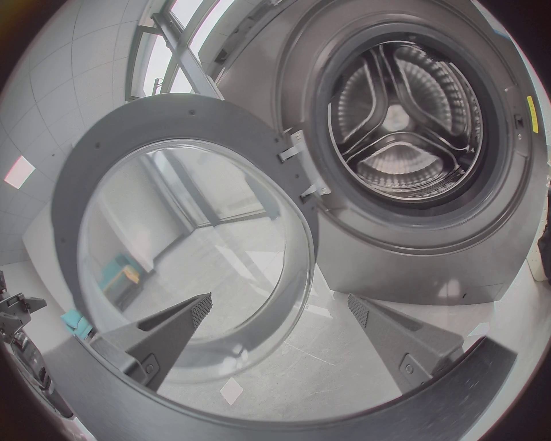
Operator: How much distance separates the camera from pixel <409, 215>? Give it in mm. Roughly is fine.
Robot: 214 mm
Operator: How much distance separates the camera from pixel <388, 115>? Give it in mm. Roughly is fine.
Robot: 305 mm
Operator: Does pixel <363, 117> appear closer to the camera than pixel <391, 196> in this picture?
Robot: No
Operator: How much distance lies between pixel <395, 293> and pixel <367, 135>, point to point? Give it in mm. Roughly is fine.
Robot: 467 mm
